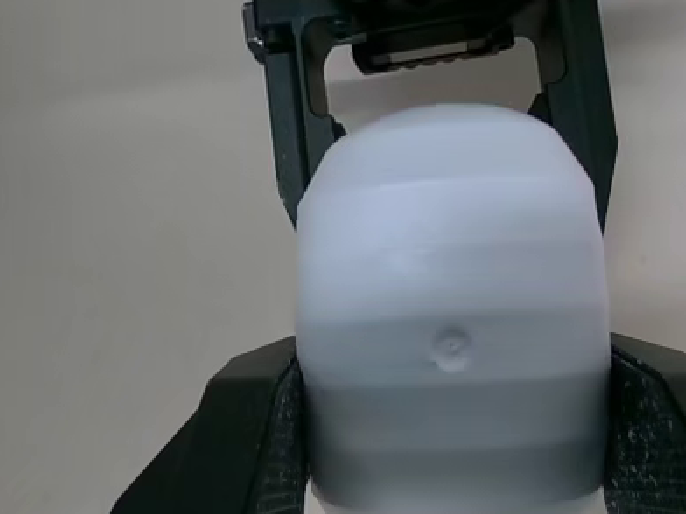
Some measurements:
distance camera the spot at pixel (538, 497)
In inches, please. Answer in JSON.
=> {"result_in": 3.2}
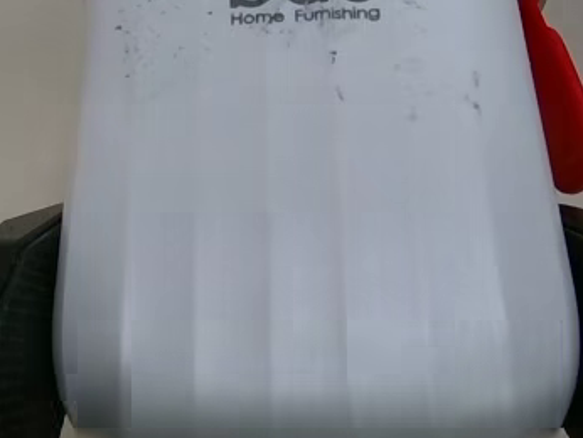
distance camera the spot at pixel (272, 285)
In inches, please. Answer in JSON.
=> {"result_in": 2.7}
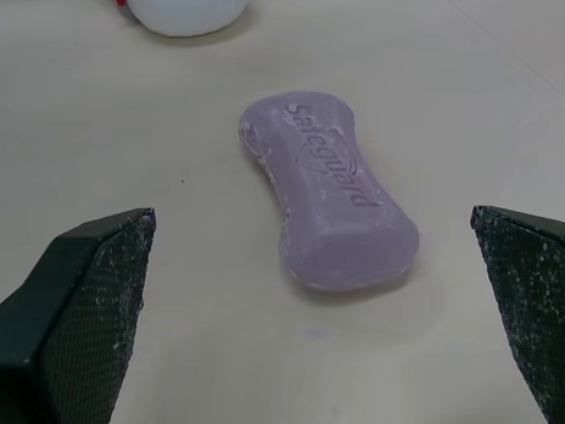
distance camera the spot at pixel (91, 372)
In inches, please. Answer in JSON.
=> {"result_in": 2.7}
